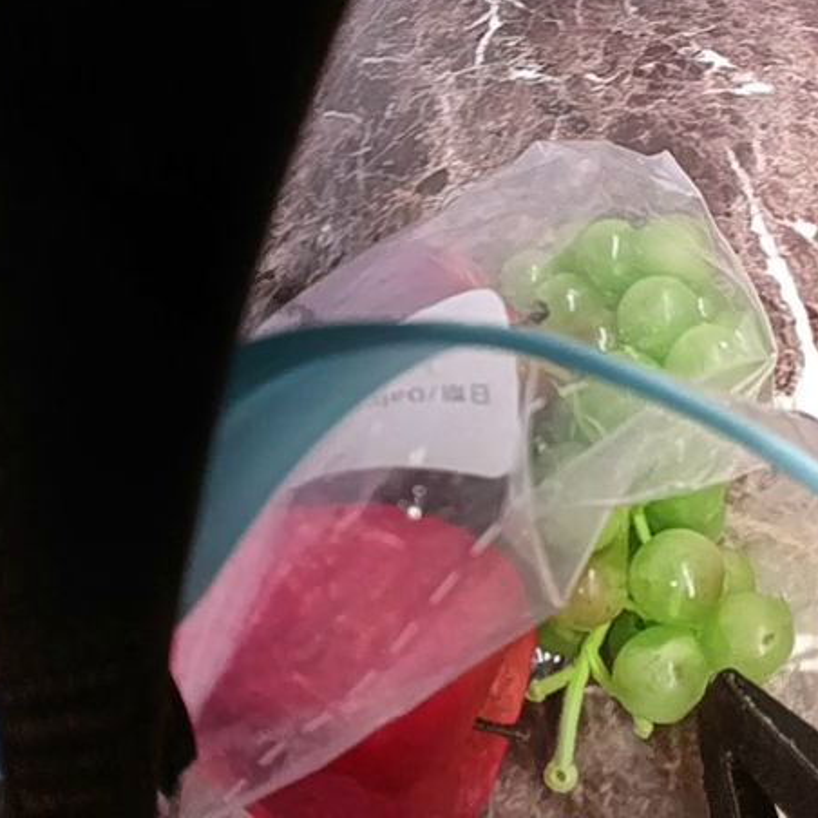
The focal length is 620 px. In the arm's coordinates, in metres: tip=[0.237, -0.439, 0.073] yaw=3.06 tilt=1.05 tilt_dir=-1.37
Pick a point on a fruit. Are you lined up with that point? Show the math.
Fruit: pixel (746, 637)
Where the gripper would land if it went straight down: (549, 718)
Error right in the picture ≈ 0.049 m
Error up in the picture ≈ 0.009 m
Picture right, in the arm's axes = (cos(yaw), sin(yaw)) = (cos(3.06), sin(3.06)) = (-0.997, 0.082)
Picture up, in the arm's axes = (-sin(yaw), cos(yaw)) = (-0.082, -0.997)
Move = error right × picture right + error up × picture up = 0.049 × (-0.997, 0.082) + 0.009 × (-0.082, -0.997) = (-0.050, -0.005) m
New position = tip + move = (0.237, -0.439) + (-0.050, -0.005) = (0.187, -0.444) m
Distance to move = √((-0.050)² + (-0.005)²) = 0.050 m
Lined up (within 0.02 m)? 0.050 ≥ 0.02, so no
